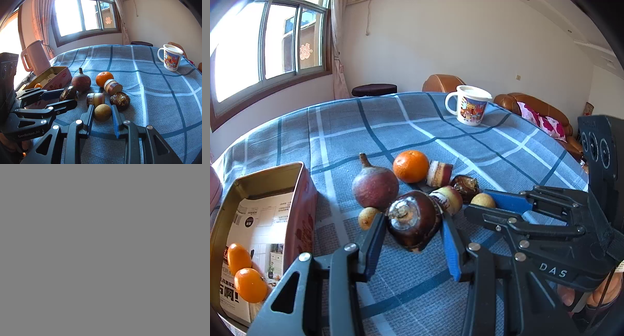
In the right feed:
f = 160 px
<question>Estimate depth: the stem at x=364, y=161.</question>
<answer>6.4 in</answer>
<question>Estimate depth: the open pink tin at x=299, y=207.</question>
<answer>4.8 in</answer>
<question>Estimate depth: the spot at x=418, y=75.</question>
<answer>79.1 in</answer>
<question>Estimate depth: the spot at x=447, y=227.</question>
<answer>3.8 in</answer>
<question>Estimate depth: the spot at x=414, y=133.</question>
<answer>12.8 in</answer>
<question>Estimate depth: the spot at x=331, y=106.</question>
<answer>12.3 in</answer>
